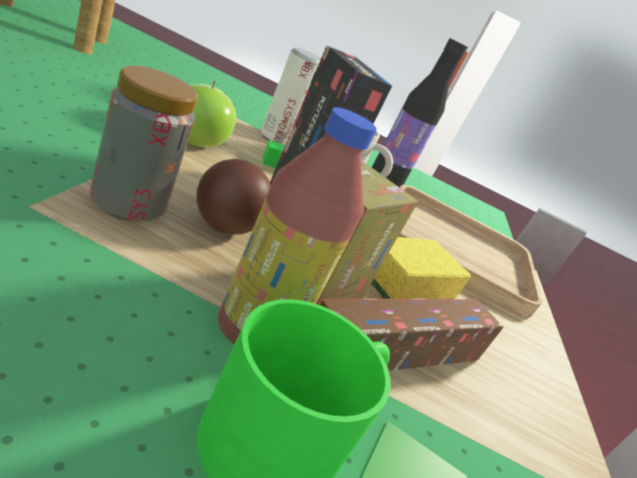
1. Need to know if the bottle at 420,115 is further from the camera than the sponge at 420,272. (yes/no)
Yes
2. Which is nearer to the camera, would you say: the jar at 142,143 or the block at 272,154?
The jar
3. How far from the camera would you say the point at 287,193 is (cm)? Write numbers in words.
Thirty-one centimetres
